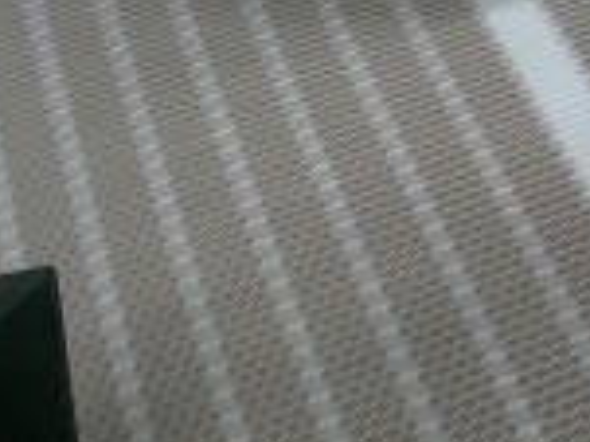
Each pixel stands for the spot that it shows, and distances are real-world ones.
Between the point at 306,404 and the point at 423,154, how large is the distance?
0.046 metres

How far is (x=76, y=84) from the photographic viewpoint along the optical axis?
160 mm

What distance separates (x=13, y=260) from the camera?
14.2 cm

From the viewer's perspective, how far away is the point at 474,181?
136mm

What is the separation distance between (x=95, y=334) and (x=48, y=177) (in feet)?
0.103

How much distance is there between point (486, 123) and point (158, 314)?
0.062m

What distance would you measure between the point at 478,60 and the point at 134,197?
64mm

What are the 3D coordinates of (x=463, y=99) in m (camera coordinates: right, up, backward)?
(0.029, 0.021, -0.145)

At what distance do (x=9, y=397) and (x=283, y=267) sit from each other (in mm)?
58

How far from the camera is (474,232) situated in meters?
0.131

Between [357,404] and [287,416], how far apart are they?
1.0cm

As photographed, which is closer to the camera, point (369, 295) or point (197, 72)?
point (369, 295)

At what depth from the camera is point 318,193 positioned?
139 mm

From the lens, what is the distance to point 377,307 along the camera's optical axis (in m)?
0.127

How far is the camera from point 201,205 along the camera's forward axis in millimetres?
142

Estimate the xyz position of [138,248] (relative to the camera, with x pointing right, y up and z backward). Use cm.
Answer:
(-2.4, -0.5, -13.9)

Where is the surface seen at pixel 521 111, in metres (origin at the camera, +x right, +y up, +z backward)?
(0.039, 0.019, -0.142)

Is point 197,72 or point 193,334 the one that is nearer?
point 193,334

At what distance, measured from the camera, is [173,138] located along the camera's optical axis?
15.0 centimetres

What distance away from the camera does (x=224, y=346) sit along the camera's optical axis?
12.8 cm
